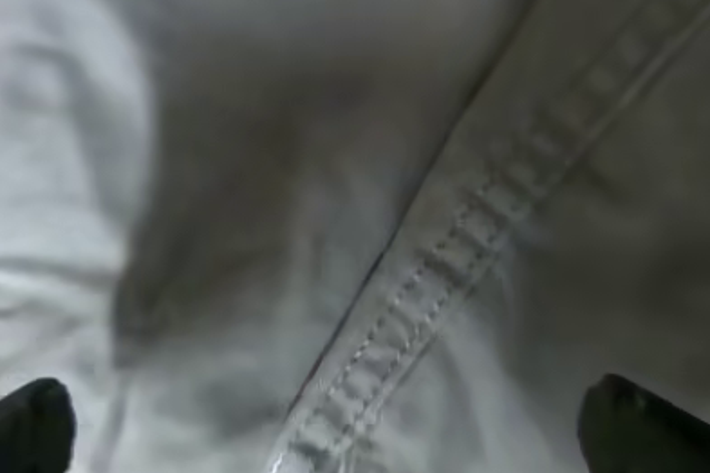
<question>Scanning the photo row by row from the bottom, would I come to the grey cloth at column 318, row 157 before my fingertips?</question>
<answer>no</answer>
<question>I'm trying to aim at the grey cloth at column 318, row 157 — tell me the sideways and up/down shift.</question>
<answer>0.2 centimeters left and 3.1 centimeters up</answer>
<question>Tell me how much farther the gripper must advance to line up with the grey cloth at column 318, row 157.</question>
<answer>~3.2 centimeters</answer>
